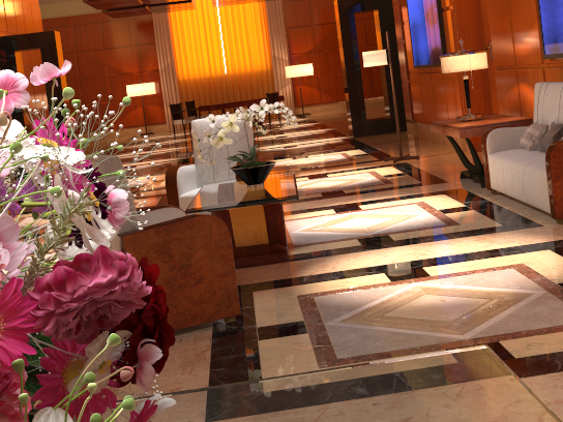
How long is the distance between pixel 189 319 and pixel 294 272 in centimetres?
130

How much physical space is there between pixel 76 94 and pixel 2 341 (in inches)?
1080

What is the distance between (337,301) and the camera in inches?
200

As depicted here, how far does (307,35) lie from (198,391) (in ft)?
86.6

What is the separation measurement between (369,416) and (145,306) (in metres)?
0.66

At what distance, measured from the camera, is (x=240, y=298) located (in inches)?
215

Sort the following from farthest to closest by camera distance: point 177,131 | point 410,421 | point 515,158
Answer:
point 177,131, point 515,158, point 410,421

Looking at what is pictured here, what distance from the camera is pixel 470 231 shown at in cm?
655

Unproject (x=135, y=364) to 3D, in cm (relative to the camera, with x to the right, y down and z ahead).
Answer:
(-13, 13, 84)

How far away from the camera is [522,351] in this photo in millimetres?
3879

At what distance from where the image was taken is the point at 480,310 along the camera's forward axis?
4546mm

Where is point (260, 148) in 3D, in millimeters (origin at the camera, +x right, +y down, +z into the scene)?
(-382, -1135, 16598)

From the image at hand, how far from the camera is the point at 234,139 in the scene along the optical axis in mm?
8067

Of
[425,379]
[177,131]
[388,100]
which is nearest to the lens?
[425,379]

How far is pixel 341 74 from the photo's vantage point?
2763 centimetres

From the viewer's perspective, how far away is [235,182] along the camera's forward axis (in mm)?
7082

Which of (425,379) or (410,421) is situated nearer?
(410,421)

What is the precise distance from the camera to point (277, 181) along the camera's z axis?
22.3ft

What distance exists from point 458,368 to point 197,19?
2633 cm

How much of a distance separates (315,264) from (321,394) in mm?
4618

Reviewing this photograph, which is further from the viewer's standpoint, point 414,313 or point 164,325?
point 414,313

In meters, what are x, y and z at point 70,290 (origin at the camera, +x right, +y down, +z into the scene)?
(-0.16, 0.06, 0.73)

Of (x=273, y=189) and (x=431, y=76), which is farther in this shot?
(x=431, y=76)
